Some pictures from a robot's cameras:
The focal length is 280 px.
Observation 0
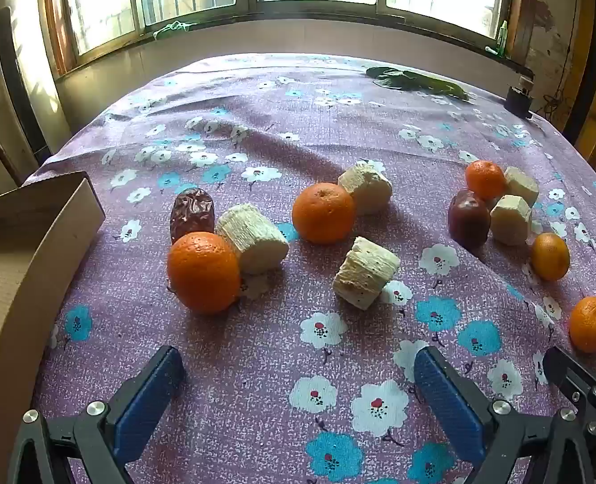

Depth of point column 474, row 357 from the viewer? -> 103mm
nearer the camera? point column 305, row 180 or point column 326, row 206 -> point column 326, row 206
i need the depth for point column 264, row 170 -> 199mm
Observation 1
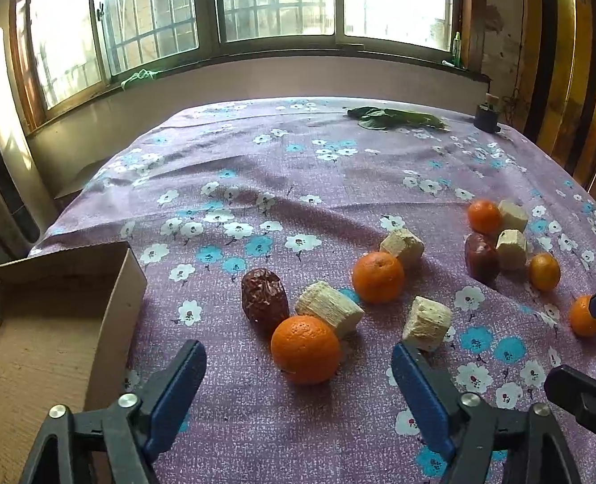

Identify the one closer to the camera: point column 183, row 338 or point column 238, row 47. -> point column 183, row 338
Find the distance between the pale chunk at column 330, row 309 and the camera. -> 143mm
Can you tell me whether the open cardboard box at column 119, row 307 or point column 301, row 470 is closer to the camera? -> point column 301, row 470
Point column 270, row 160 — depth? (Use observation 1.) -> 323mm
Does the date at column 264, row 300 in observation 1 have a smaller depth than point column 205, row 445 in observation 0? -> nope
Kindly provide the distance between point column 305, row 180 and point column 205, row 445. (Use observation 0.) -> 170mm
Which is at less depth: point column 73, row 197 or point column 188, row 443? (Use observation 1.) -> point column 188, row 443
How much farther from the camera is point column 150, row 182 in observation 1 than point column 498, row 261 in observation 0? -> 180mm
